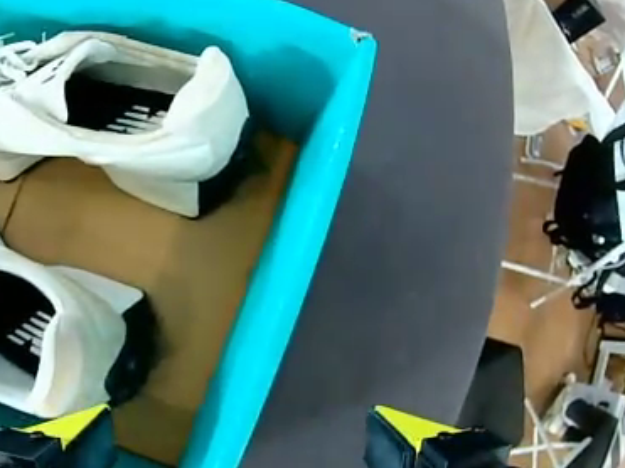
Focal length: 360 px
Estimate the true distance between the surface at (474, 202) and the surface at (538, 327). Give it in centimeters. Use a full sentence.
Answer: The direct distance between the surface at (474, 202) and the surface at (538, 327) works out to 134.6 cm.
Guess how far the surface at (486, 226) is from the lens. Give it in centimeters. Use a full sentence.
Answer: The estimated depth of the surface at (486, 226) from the camera is 34.3 cm.
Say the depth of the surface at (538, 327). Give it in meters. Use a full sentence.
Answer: The surface at (538, 327) lies at roughly 1.308 m from the camera.
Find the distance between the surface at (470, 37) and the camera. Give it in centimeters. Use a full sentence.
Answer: The camera is separated from the surface at (470, 37) by 40.0 cm.
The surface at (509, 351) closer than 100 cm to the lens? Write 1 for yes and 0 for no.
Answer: 1
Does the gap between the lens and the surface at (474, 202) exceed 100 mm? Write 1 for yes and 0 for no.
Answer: 1
